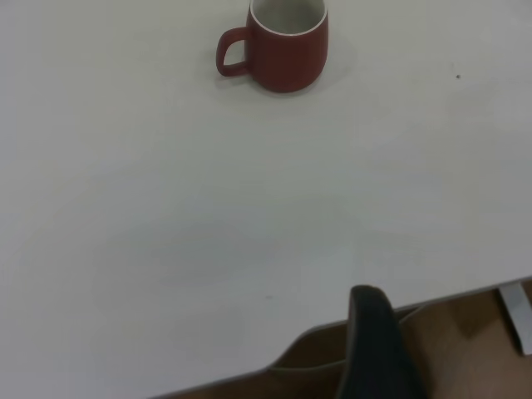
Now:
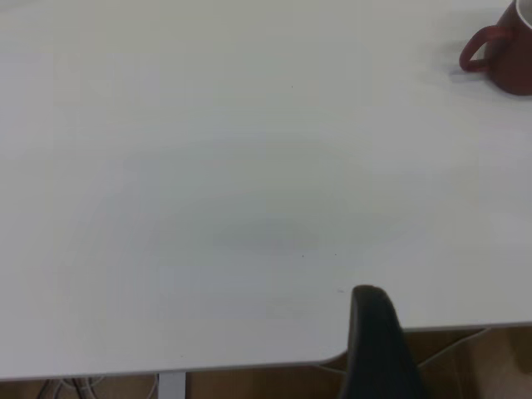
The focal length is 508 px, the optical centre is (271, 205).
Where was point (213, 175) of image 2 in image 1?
[111, 194]
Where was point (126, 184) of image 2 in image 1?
[17, 216]
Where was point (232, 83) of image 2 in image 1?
[120, 96]
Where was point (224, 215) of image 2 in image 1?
[128, 234]
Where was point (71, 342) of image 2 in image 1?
out of view
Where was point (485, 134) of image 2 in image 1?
[375, 117]
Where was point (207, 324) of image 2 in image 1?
[123, 349]
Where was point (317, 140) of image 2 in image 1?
[216, 143]
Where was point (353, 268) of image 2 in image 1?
[267, 267]
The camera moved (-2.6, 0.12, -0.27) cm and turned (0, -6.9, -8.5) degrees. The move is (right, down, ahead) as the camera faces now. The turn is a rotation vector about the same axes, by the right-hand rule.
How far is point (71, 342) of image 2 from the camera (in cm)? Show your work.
Match in image 1: out of view, so can't triangulate
Depth ≈ 36.0 cm
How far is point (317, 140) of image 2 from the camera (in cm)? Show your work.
Match in image 1: (216, 143)
Lens distortion: small
With the camera's turn undone = (216, 143) rotated by (0, 6.9, 8.5) degrees = (287, 140)
Parallax in x = 287 − 317 = -30 px
Pixels from centre = 287 − 271 = 16 px
Depth = (focal length × move right − pixels from centre × move ahead) ÷ parallax = (508 × (-2.6) − 16 × (-0.27)) ÷ (-30) = (-1320.8 − (-4.32)) ÷ (-30) = -1316.48 ÷ (-30) = 43.9 cm
